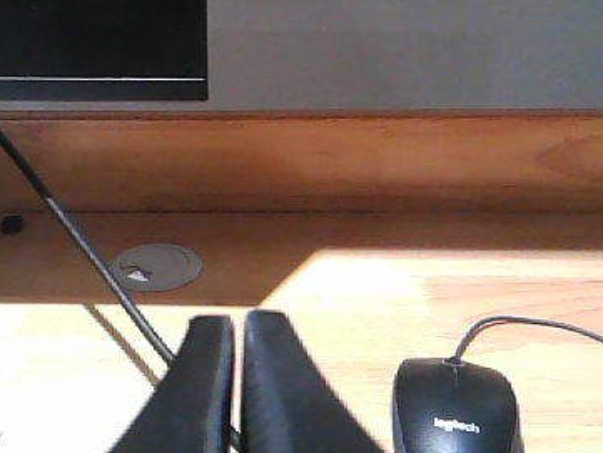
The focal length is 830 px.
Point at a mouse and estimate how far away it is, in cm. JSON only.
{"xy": [456, 420], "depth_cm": 39.6}
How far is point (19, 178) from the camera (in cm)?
66.5
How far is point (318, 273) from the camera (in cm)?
57.9
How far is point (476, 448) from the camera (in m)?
0.379
